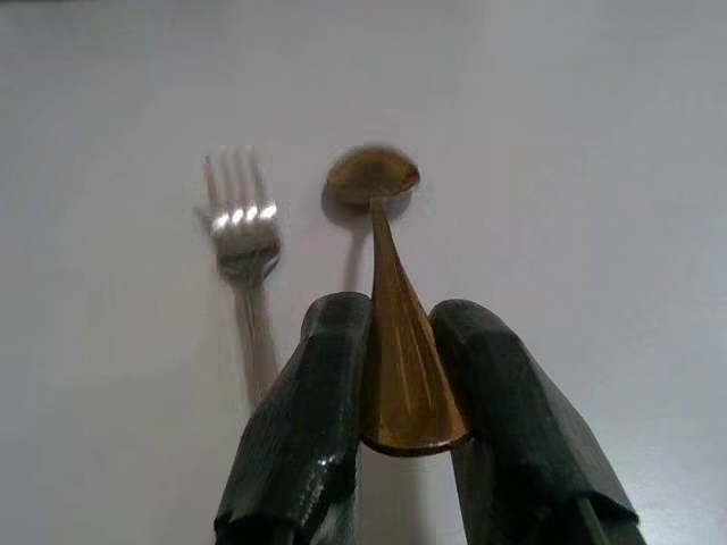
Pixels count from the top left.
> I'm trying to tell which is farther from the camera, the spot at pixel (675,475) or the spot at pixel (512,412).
The spot at pixel (675,475)
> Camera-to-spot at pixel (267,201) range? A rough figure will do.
About 168 mm
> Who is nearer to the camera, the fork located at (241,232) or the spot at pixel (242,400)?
The spot at pixel (242,400)
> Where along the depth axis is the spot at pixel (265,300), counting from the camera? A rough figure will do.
About 150 mm
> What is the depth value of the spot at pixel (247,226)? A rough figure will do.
About 157 mm
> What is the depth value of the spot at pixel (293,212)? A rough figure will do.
About 178 mm
